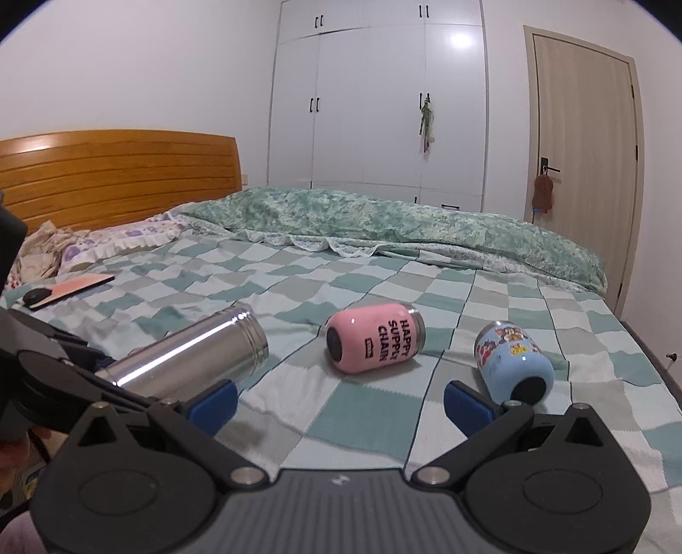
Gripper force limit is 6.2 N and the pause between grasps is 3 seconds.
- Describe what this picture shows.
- An open black gripper faces a bed with a checked cover, where a silver cylinder, a pink cup and a blue cup lie on their sides, with a white wardrobe and a door behind.
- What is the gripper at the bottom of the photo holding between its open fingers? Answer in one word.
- Nothing
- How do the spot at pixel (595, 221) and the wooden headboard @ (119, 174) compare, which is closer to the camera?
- The wooden headboard @ (119, 174)
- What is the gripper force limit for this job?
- The gripper force limit is 6.2 N.
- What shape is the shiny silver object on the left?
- It is a cylinder.
